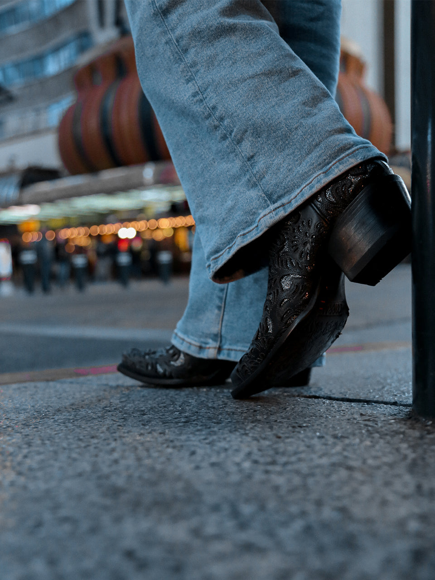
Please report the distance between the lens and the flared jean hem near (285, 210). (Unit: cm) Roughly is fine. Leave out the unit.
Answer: 79
